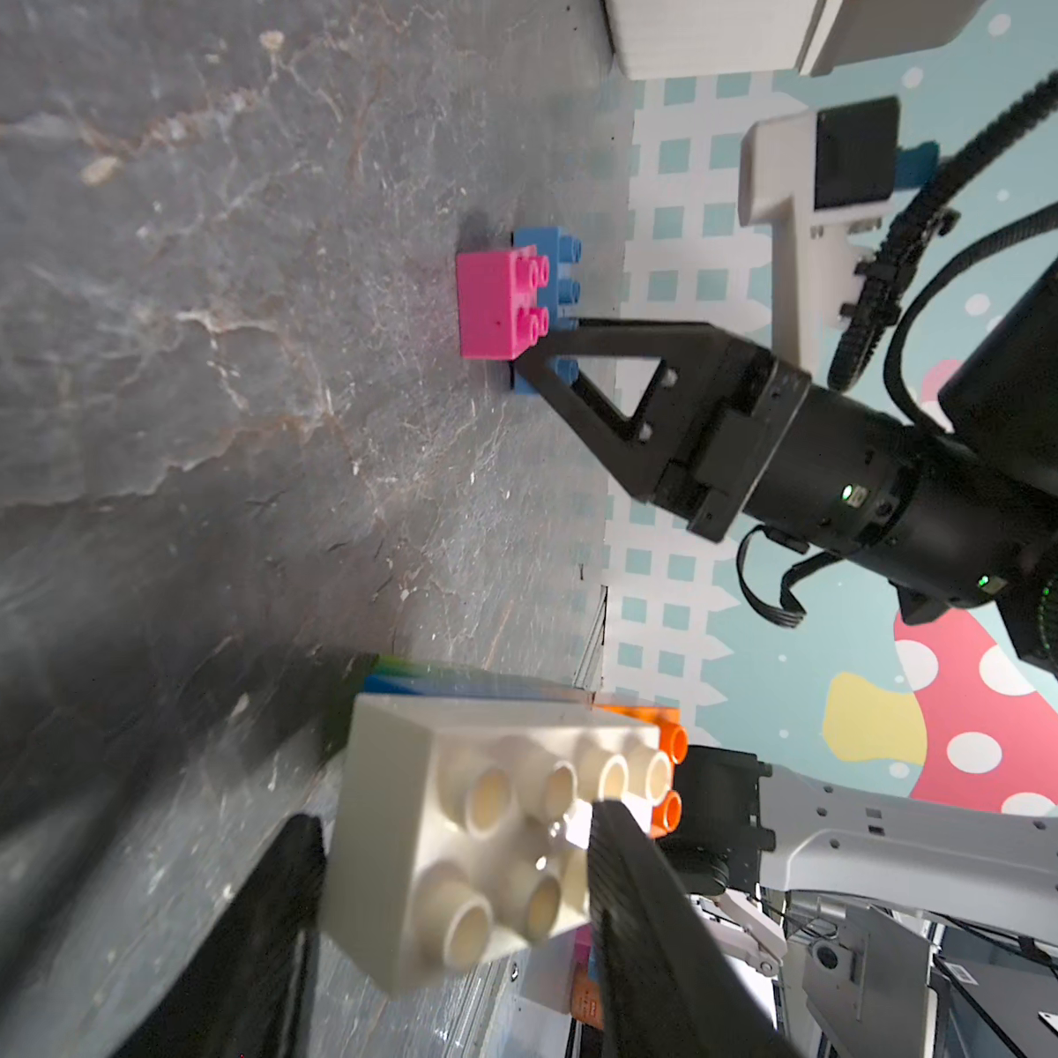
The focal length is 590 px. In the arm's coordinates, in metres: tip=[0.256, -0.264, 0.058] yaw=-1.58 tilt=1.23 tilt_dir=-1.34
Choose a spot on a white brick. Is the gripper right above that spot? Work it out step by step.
White brick: at (465, 823)
Spot straight below the gripper: (450, 848)
Offset right in the picture ≈ -0.004 m
Offset up in the picture ≈ 0.010 m
Picture right, in the arm's axes = (cos(yaw), sin(yaw)) = (cos(-1.58), sin(-1.58)) = (-0.009, -1.000)
Picture up, in the arm's axes = (-sin(yaw), cos(yaw)) = (1.000, -0.009)
Move = offset right · picture right + offset up · picture up = -0.004 · (-0.009, -1.000) + 0.010 · (1.000, -0.009) = (0.010, 0.004) m
Target = tip + move = (0.256, -0.264) + (0.010, 0.004) = (0.266, -0.260) m
Length of the move = √(0.010² + 0.004²) = 0.011 m
Lined up (within 0.02 m)? 0.011 < 0.02, so yes
